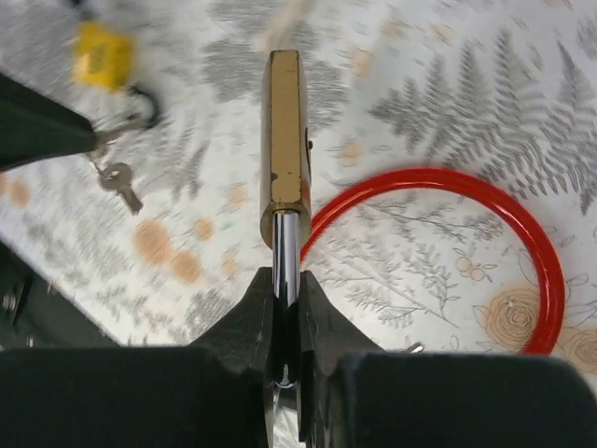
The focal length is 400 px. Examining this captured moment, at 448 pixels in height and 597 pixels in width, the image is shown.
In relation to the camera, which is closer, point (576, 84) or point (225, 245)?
point (576, 84)

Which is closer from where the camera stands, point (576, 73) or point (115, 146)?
point (576, 73)

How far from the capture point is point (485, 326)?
260 millimetres

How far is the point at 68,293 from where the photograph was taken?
1.310ft

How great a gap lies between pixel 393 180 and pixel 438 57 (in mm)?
79

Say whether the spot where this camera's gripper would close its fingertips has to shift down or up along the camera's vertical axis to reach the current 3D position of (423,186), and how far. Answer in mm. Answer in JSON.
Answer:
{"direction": "up", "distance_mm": 44}

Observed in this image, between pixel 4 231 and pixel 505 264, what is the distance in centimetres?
47.8

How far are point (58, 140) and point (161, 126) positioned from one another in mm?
138

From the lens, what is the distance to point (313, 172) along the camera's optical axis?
28.8 centimetres

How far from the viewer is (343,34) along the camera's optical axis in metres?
0.268

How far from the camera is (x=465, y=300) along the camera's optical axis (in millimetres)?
263

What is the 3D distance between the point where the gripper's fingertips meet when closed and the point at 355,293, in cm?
15.0

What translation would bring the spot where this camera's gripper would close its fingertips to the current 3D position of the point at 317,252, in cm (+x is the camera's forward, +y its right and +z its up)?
(14.6, 1.8, -0.1)

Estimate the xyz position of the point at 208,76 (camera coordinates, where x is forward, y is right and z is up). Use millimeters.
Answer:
(308, -69, 113)

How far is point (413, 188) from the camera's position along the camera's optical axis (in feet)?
0.852

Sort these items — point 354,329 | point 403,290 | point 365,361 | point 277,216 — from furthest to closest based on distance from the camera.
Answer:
1. point 403,290
2. point 277,216
3. point 354,329
4. point 365,361

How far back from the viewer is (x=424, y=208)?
0.264 metres

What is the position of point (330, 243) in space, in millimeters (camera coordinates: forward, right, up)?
(291, 23, -14)

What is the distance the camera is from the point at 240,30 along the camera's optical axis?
0.293 meters

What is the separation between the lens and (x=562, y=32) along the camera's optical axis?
0.225 meters

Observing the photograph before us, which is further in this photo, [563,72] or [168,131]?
[168,131]

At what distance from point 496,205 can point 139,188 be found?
27.9 centimetres

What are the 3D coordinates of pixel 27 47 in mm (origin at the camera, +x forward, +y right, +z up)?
(375, -257, 167)

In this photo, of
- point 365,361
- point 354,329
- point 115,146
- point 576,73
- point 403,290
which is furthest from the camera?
point 115,146

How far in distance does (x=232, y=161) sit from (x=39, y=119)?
144 millimetres

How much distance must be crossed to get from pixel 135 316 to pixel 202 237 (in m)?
0.112

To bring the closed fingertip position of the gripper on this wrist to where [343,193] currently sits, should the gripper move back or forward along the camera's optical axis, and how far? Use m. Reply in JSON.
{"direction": "forward", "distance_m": 0.127}
